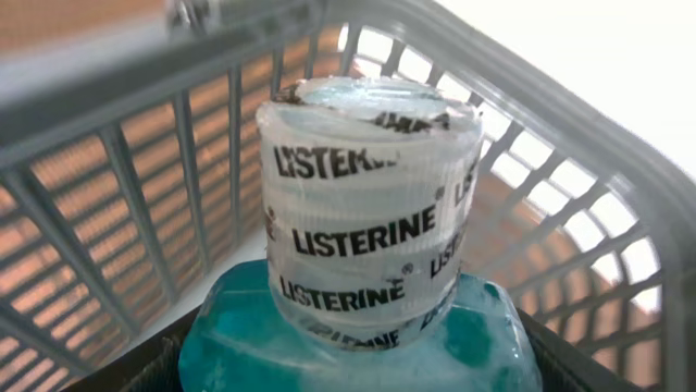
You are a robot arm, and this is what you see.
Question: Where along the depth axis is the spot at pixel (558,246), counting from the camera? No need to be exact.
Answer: 0.27 metres

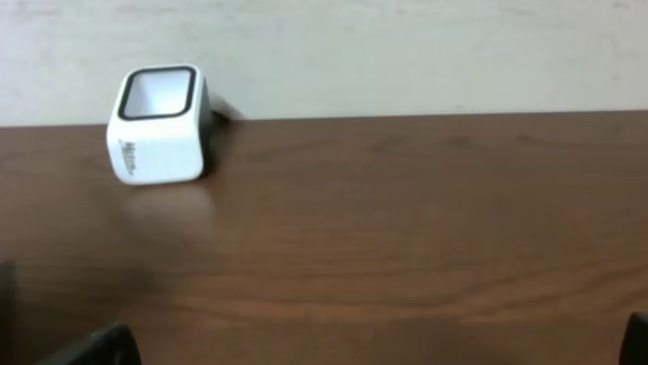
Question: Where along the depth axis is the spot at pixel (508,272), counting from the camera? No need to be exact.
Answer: 0.33 metres

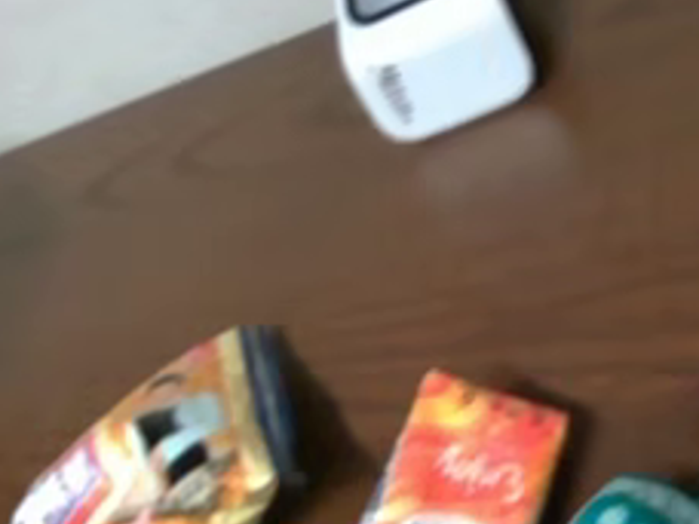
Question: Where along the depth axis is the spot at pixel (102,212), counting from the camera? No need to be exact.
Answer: 0.68 metres

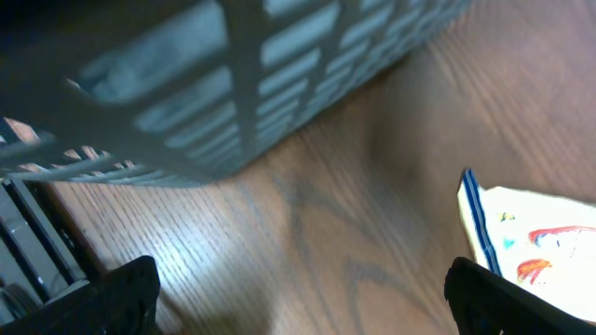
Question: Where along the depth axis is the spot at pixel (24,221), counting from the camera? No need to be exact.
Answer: 0.24 metres

